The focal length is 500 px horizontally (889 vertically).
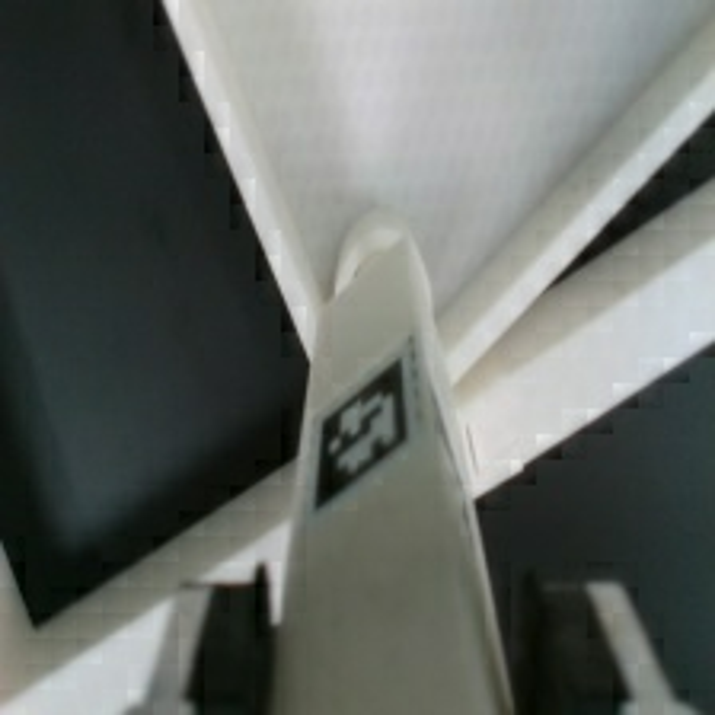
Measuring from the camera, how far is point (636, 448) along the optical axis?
212 millimetres

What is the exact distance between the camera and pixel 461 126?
0.183m

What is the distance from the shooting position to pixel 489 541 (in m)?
0.217

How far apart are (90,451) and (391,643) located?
16.7 cm

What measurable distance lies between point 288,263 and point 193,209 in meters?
0.050

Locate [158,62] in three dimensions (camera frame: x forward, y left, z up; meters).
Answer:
(0.179, 0.072, 0.058)

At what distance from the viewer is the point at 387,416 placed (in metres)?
0.096

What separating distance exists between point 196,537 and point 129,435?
3.5 centimetres

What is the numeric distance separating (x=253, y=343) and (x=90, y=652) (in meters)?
0.086

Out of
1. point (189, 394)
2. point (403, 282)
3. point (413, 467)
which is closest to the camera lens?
point (413, 467)

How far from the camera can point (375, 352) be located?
0.119 m

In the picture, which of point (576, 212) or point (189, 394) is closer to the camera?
point (576, 212)

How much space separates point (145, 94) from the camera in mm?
181

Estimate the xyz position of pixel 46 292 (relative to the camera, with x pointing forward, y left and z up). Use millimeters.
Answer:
(192, 120, 13)

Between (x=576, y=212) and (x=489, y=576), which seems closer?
(x=576, y=212)

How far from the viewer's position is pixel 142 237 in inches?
7.47

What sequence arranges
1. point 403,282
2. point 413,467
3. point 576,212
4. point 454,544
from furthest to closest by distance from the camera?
point 576,212 > point 403,282 > point 413,467 > point 454,544

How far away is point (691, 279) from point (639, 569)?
0.086 meters

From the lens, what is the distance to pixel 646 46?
18.1cm

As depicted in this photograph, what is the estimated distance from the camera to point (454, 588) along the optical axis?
7.4cm

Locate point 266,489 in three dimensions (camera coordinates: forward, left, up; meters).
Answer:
(0.202, 0.038, -0.031)

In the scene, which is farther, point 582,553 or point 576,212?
point 582,553

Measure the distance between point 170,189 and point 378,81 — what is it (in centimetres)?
8.0
